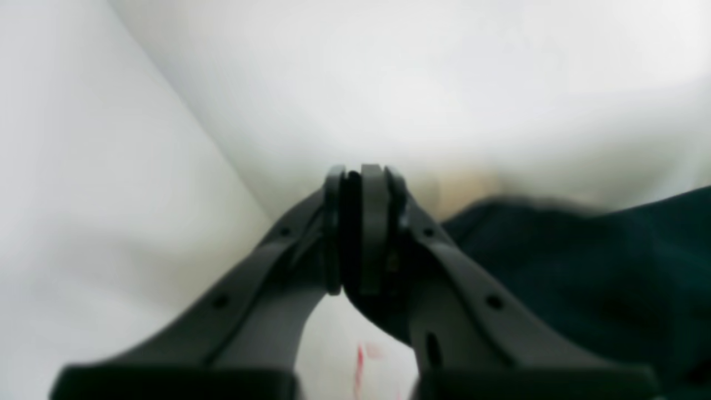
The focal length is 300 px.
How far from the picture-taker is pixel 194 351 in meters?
0.051

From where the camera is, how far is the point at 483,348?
0.056m

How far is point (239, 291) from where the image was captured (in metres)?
0.065

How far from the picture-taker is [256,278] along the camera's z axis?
0.225 ft

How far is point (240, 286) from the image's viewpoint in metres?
0.067

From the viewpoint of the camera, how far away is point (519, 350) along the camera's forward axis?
0.053m

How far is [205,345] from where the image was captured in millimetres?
52

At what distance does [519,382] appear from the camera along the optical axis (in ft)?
0.129
